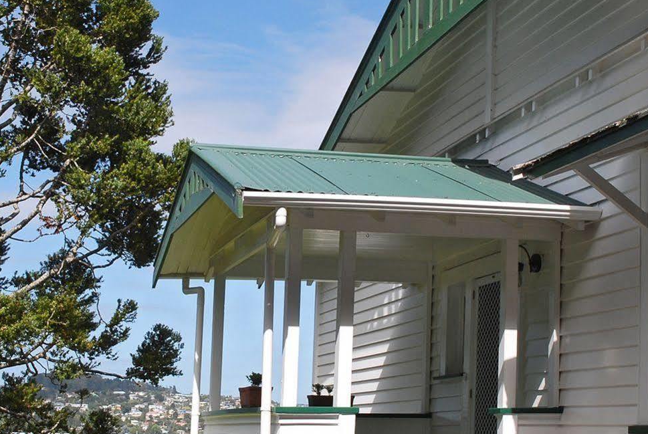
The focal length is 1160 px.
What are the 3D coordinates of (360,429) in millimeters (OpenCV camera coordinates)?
(370, 2154, 11825)

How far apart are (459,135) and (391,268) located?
177 centimetres

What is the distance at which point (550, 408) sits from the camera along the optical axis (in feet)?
30.4

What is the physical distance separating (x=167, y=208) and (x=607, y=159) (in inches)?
432

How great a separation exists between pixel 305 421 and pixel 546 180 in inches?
120

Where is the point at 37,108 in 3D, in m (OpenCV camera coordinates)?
(-4.78, -1.80, 19.14)

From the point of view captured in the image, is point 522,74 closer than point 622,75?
No

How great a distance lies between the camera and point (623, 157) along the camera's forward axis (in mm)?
8805

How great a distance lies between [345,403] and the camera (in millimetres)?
9077

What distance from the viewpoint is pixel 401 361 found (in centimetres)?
1359

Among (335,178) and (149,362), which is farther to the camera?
(149,362)

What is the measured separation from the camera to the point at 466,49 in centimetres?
1191

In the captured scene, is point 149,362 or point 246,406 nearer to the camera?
point 246,406

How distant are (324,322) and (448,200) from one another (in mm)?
8677

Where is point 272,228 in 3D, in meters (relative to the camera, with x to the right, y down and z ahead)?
(-0.42, 0.09, 9.37)

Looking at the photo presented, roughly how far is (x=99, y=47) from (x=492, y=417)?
11284 millimetres

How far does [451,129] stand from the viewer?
12303 millimetres

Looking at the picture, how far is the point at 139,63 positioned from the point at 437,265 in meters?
9.11

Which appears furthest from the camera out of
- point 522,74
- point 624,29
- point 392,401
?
point 392,401

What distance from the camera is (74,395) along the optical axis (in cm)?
1938

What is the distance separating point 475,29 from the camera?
11.6m

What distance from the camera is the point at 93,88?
61.6 ft

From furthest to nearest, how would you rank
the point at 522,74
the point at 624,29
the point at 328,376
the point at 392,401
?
1. the point at 328,376
2. the point at 392,401
3. the point at 522,74
4. the point at 624,29
